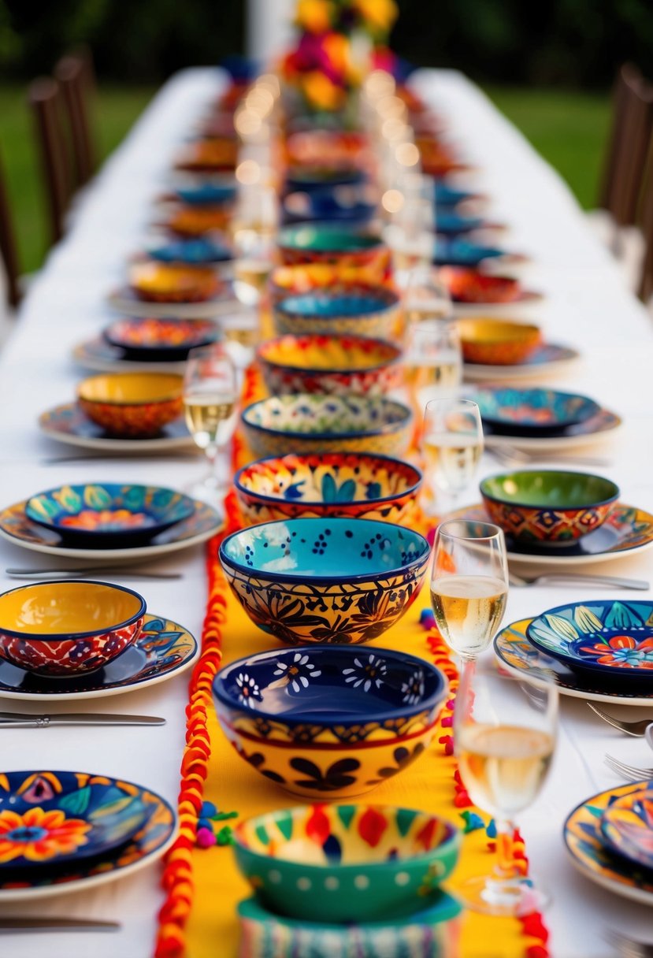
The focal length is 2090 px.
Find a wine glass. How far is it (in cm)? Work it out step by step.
Position in the image: (503, 771)
Endpoints: (502, 913), (503, 673)
Size in pixels = √((503 - 502)² + (913 - 673)²) = 240 px
Actual size ≈ 18.5 cm
Distance = focal length · actual size / size in pixels = 2090 · 18.5 / 240 = 161.1 cm
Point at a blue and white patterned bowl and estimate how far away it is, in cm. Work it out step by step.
Position in the image: (324, 577)
Endpoints: (227, 577), (422, 577)
Size in pixels = 422 - 227 = 195 px
Actual size ≈ 18.4 cm
Distance = focal length · actual size / size in pixels = 2090 · 18.4 / 195 = 197.2 cm
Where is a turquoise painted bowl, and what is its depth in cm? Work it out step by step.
Position in the image: (345, 860)
Endpoints: (238, 863), (456, 859)
Size in pixels = √((456 - 238)² + (863 - 859)²) = 218 px
Actual size ≈ 15.8 cm
Distance = focal length · actual size / size in pixels = 2090 · 15.8 / 218 = 151.5 cm
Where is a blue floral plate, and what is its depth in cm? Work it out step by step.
Position in the image: (109, 514)
Endpoints: (25, 514), (194, 510)
Size in pixels = √((194 - 25)² + (514 - 510)²) = 169 px
Actual size ≈ 19.0 cm
Distance = focal length · actual size / size in pixels = 2090 · 19.0 / 169 = 235.0 cm
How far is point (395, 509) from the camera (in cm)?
214.2
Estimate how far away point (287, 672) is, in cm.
184.1
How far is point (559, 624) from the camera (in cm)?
200.5
